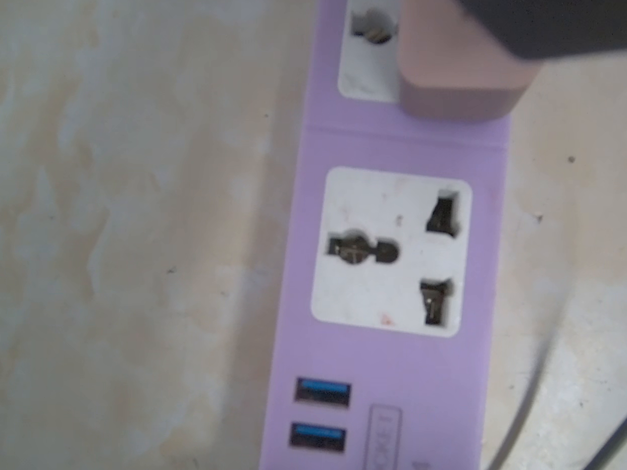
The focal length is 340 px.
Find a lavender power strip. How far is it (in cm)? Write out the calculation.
Location: (380, 368)
Edges: (284, 271), (494, 291)
Size in pixels = √((494 − 284)² + (291 − 271)²) = 211 px
Actual size ≈ 4.3 cm
Distance from the camera = focal length × actual size / size in pixels = 340 × 4.3 / 211 = 6.9 cm
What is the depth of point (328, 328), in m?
0.071
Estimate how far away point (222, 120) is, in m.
0.102
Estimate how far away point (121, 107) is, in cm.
10.3
